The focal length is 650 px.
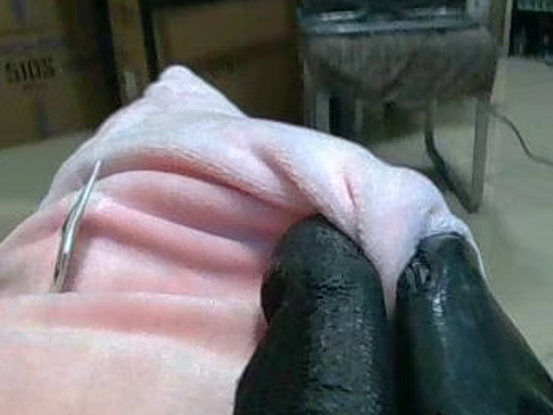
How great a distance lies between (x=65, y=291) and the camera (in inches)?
4.41

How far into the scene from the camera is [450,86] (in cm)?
132.1

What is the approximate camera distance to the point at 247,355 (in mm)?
93

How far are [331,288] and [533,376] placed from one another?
0.078 ft

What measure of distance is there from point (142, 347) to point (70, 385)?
0.011m

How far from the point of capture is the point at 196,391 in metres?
0.089

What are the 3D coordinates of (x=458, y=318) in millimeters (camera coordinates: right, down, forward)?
(19, 11, 65)

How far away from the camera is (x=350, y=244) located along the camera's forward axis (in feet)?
0.281

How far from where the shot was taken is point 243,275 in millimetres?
106

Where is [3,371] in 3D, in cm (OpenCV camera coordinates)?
(-3.8, 2.3, 9.5)

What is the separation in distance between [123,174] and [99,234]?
0.051ft

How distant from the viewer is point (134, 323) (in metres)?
0.101

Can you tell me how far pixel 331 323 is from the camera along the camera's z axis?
0.229 ft

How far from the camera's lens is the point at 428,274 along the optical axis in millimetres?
74

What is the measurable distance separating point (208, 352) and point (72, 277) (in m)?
0.035

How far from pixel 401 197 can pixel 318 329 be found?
0.026m

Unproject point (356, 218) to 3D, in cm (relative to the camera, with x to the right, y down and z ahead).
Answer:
(1.1, 0.2, 8.9)
